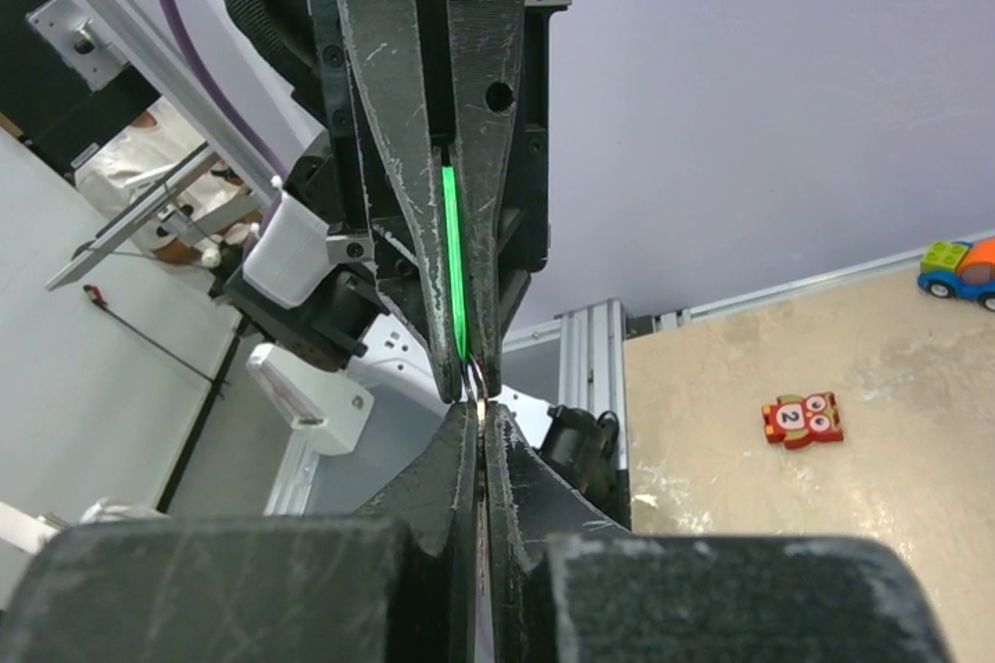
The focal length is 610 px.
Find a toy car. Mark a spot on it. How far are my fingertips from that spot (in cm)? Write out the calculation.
Where the fingertips would meet: at (480, 445), depth: about 14.8 cm
Toy car: at (990, 271), depth: about 57.8 cm
Ahead = object depth - fingertip depth = 57.8 - 14.8 = 43.0 cm
Right of the fingertips: about 48.9 cm
Down from the fingertips: about -9.1 cm
Straight-line distance = sqrt(ahead^2 + right^2 + down^2) = sqrt(43.0^2 + 48.9^2 + (-9.1)^2) = 65.7 cm
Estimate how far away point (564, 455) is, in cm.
57.4
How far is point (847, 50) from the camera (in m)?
0.572
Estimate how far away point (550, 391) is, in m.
0.821
